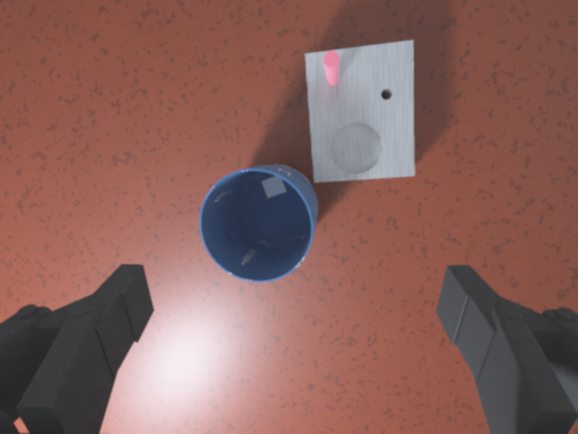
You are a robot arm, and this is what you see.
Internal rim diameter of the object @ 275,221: 8.5 cm
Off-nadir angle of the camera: 15°
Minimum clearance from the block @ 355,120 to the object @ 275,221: 0.6 cm
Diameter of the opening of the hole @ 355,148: 4.1 cm
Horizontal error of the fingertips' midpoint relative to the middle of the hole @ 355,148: 5.4 cm
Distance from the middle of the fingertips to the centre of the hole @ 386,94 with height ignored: 10.1 cm
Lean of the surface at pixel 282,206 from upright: 90°
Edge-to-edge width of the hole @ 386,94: 0.8 cm
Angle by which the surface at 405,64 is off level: 0°
